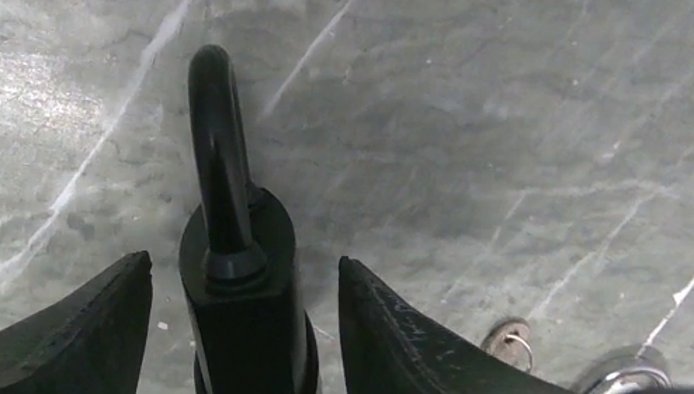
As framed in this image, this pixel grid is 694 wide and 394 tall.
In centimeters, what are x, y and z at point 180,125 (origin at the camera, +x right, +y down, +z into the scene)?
(-4.1, -1.8, 14.6)

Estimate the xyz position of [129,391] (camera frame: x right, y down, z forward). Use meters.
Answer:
(-0.043, 0.039, 0.117)

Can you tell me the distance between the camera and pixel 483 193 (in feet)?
0.56

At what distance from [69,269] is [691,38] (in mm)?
171

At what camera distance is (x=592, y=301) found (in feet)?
0.64

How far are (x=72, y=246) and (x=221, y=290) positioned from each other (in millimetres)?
68

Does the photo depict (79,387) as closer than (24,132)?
Yes

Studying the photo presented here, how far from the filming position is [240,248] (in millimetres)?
112

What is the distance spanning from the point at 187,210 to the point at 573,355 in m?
0.13

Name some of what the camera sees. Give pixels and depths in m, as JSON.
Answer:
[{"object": "black padlock", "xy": [250, 348], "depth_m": 0.113}]

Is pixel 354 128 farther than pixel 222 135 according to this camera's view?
Yes

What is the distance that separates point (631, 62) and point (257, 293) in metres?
0.11

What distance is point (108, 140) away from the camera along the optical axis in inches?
5.68

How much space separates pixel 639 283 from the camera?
0.637 feet

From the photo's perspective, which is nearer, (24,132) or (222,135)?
(222,135)

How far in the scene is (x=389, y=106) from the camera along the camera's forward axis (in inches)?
6.05

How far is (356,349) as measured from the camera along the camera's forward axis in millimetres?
113

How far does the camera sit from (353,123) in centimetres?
15.4
